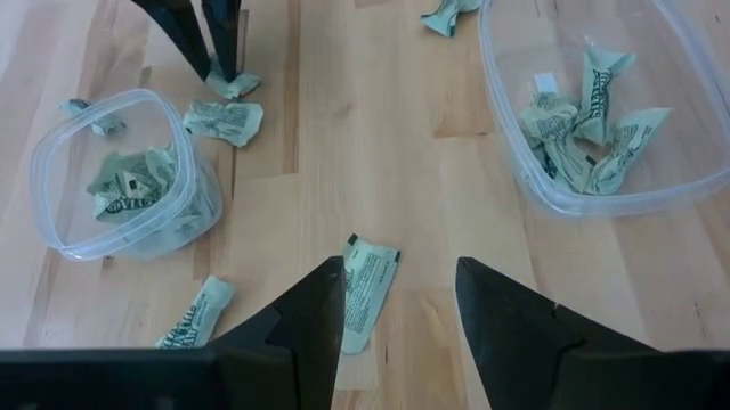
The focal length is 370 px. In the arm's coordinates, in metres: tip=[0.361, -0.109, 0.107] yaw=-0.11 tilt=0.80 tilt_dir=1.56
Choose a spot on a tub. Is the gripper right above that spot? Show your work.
Tub: at (603, 103)
Where the gripper would land: (406, 321)
Gap right in the image ≈ 0.118 m
Gap up in the image ≈ 0.115 m
Image right, in the arm's axes = (cos(yaw), sin(yaw)) = (cos(-0.11), sin(-0.11)) = (0.994, -0.110)
Image up, in the arm's axes = (-sin(yaw), cos(yaw)) = (0.110, 0.994)
Move = gap right × image right + gap up × image up = 0.118 × (0.994, -0.110) + 0.115 × (0.110, 0.994) = (0.130, 0.101) m
Goal = tip + move = (0.361, -0.109) + (0.130, 0.101) = (0.491, -0.008) m
Distance to move = √(0.130² + 0.101²) = 0.165 m
Lined up (within 0.02 m)? 0.165 ≥ 0.02, so no
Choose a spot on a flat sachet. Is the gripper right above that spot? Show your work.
Flat sachet: at (365, 289)
Where the gripper would land: (406, 321)
Gap right in the image ≈ -0.021 m
Gap up in the image ≈ 0.017 m
Image right, in the arm's axes = (cos(yaw), sin(yaw)) = (cos(-0.11), sin(-0.11)) = (0.994, -0.110)
Image up, in the arm's axes = (-sin(yaw), cos(yaw)) = (0.110, 0.994)
Move = gap right × image right + gap up × image up = -0.021 × (0.994, -0.110) + 0.017 × (0.110, 0.994) = (-0.019, 0.019) m
Goal = tip + move = (0.361, -0.109) + (-0.019, 0.019) = (0.342, -0.090) m
Distance to move = √((-0.019)² + 0.019²) = 0.027 m
Lined up (within 0.02 m)? 0.027 ≥ 0.02, so no
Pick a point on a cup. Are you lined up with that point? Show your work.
Cup: at (126, 187)
Where the gripper would land: (406, 321)
Gap right in the image ≈ -0.151 m
Gap up in the image ≈ 0.068 m
Image right, in the arm's axes = (cos(yaw), sin(yaw)) = (cos(-0.11), sin(-0.11)) = (0.994, -0.110)
Image up, in the arm's axes = (-sin(yaw), cos(yaw)) = (0.110, 0.994)
Move = gap right × image right + gap up × image up = -0.151 × (0.994, -0.110) + 0.068 × (0.110, 0.994) = (-0.143, 0.084) m
Goal = tip + move = (0.361, -0.109) + (-0.143, 0.084) = (0.218, -0.025) m
Distance to move = √((-0.143)² + 0.084²) = 0.166 m
Lined up (within 0.02 m)? 0.166 ≥ 0.02, so no
